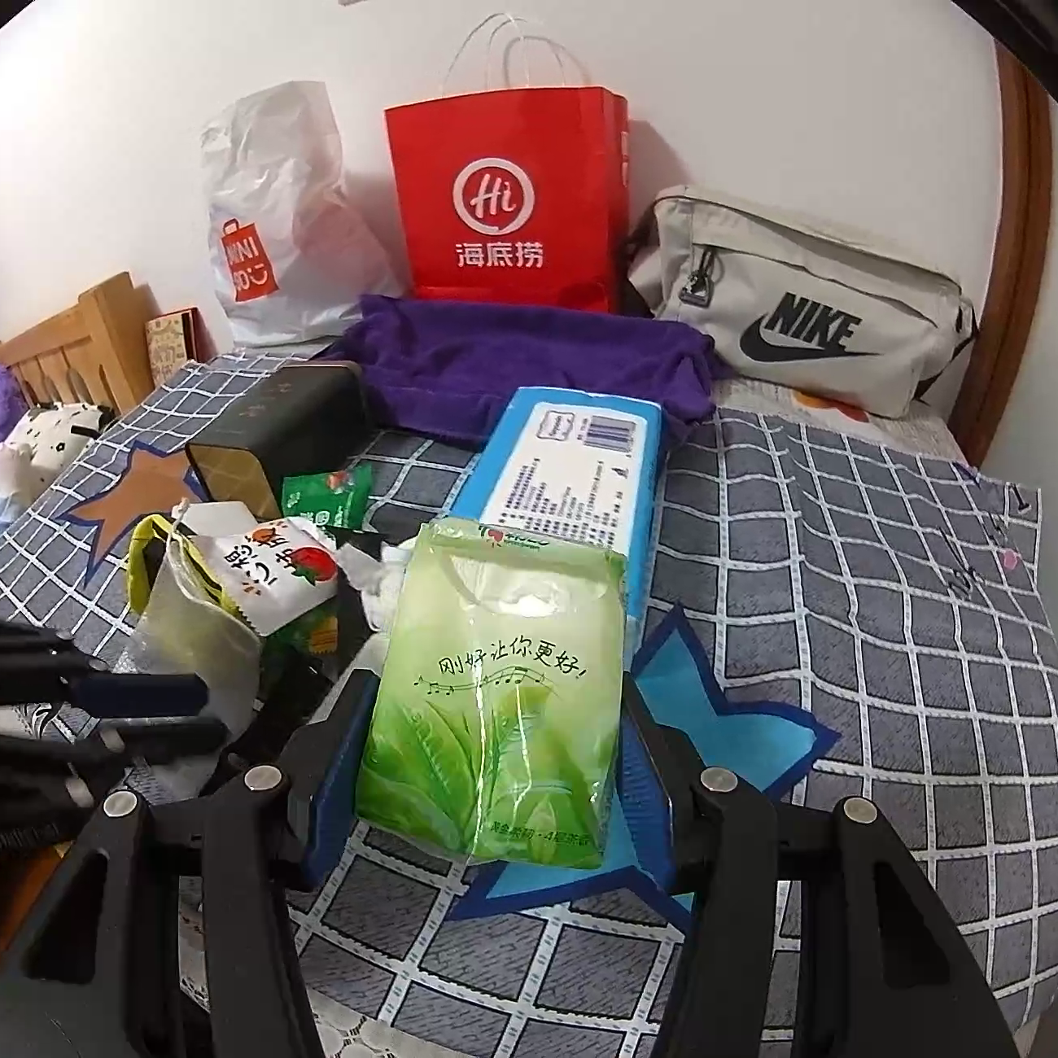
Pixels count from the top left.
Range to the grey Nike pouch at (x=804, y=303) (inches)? 13.6 inches, roughly.
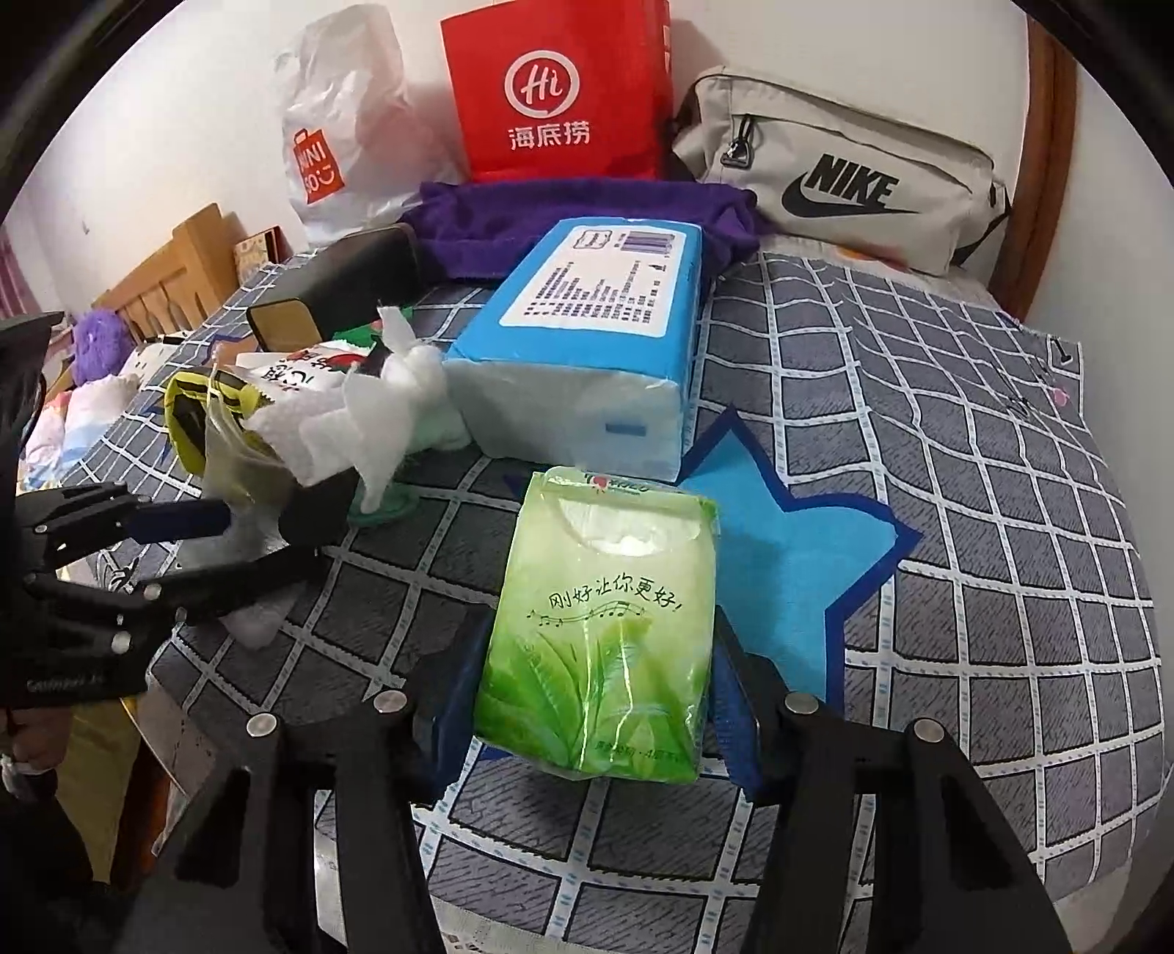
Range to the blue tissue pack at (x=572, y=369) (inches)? 5.8 inches, roughly.
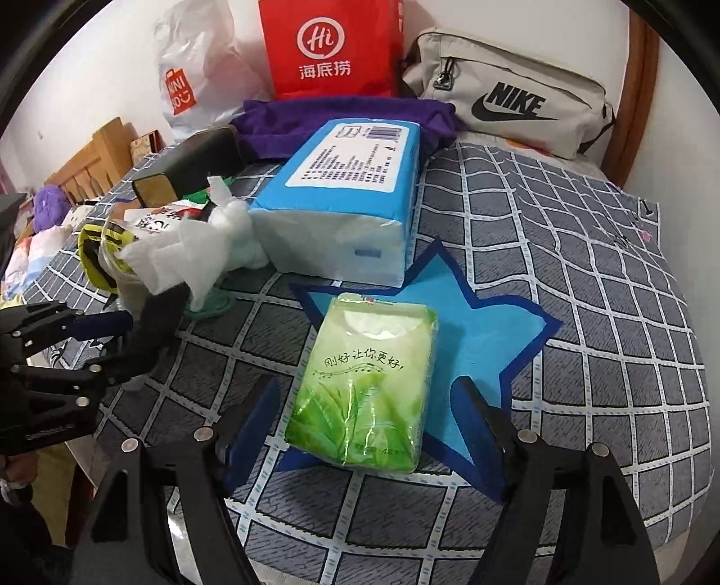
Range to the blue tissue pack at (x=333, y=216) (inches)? 5.3 inches, roughly.
